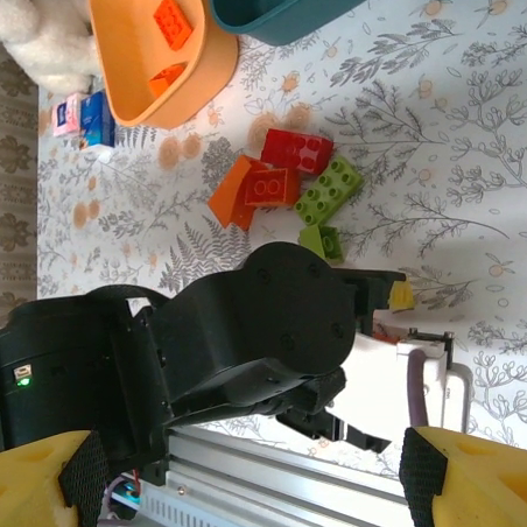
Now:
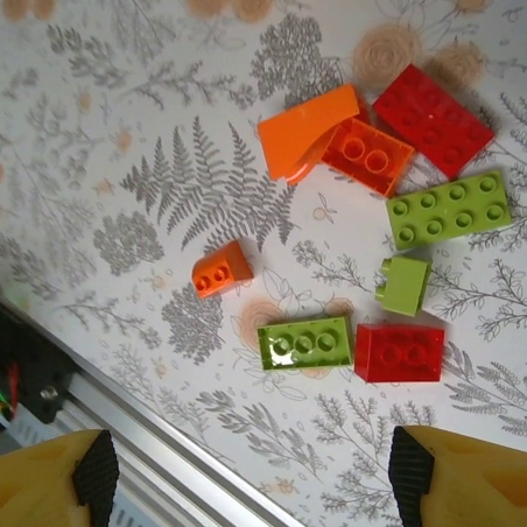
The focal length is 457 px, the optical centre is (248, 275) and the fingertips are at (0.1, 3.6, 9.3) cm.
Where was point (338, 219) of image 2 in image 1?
[277, 234]
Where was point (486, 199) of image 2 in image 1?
[340, 175]
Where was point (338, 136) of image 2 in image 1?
[251, 185]
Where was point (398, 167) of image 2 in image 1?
[284, 183]
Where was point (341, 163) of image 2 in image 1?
[257, 199]
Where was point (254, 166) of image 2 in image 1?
[223, 231]
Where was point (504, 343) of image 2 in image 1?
[398, 252]
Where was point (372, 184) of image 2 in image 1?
[276, 200]
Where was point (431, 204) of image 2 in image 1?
[315, 195]
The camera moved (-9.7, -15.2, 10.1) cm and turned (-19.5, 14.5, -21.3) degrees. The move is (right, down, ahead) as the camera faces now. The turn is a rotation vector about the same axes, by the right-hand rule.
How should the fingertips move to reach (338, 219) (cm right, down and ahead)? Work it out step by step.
In image 1: (277, 234)
Lens distortion: small
Corrected for the turn = (277, 234) rotated by (19.5, -14.5, 21.3) degrees = (205, 60)
Shift in y = 60 - 219 = -159 px
Pixels from centre = 60 - 275 = -215 px
Depth = (focal length * move down - pixels from centre * move ahead) / shift = (457 * (-15.2) - (-215) * 10.1) / (-159) = (-6946.4 - (-2171.5)) / (-159) = -4774.9 / (-159) = 30.0 cm
Right of the camera = (x - centre x) * depth / focal length = (338 - 248) * 30.0 / 457 = 5.9 cm
Down from the camera = (y - centre y) * depth / focal length = (219 - 275) * 30.0 / 457 = -3.7 cm
Offset = (right, down, depth) - fingertips = (5.9, -3.7, 30.0) - (0.1, 3.6, 9.3) = (5.8, -7.3, 20.7) cm
Would the fingertips close on that exact spot? no
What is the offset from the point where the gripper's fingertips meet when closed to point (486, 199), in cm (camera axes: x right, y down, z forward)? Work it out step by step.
In image 1: (340, 175)
Lens distortion: small
Corrected for the turn = (340, 175) rotated by (19.5, -14.5, 21.3) degrees = (293, 26)
Shift in x = 293 - 486 = -193 px
Pixels from centre = 293 - 248 = 45 px
Depth = (focal length * move right - pixels from centre * move ahead) / shift = (457 * (-9.7) - 45 * 10.1) / (-193) = (-4432.9 - 454.5) / (-193) = -4887.4 / (-193) = 25.3 cm
Right of the camera ≈ 13.3 cm
Down from the camera ≈ -4.3 cm
Offset = (right, down, depth) - fingertips = (13.3, -4.3, 25.3) - (0.1, 3.6, 9.3) = (13.2, -7.9, 16.0) cm
Would the fingertips close on that exact spot? no
